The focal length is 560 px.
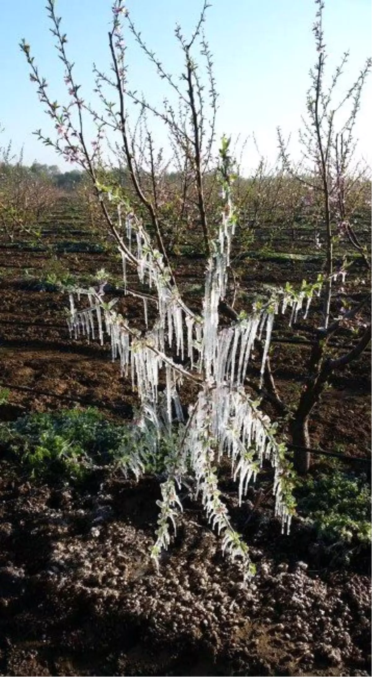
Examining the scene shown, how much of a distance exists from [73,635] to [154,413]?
4.22 feet

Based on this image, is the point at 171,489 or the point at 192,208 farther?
the point at 192,208

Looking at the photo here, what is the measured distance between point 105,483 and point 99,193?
2.05 meters

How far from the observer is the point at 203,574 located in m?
3.35

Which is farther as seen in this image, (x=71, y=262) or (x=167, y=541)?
(x=71, y=262)

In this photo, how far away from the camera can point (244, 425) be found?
8.63 feet

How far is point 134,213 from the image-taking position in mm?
2531

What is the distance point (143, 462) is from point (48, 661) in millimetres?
1583

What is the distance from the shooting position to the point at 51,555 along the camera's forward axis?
3.49m

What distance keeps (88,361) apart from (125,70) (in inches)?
154

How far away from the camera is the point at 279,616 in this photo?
313 cm

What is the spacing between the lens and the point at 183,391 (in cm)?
584

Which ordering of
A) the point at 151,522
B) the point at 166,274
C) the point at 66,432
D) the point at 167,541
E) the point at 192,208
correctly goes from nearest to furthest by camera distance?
the point at 166,274 → the point at 167,541 → the point at 151,522 → the point at 66,432 → the point at 192,208

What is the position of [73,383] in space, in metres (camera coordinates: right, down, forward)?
(-1.21, 0.48, 6.08)

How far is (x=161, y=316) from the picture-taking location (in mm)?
2471

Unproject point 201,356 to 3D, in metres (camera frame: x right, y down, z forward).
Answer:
(0.07, 0.08, 2.58)

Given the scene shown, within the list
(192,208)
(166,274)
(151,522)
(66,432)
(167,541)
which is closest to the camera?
(166,274)

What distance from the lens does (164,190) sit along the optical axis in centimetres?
1052

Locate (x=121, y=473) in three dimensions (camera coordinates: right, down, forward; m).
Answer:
(-0.49, 1.02, 4.26)

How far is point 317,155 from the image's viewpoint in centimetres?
613

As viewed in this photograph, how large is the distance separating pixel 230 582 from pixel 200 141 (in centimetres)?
289

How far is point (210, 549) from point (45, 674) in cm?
117

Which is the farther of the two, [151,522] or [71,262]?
[71,262]
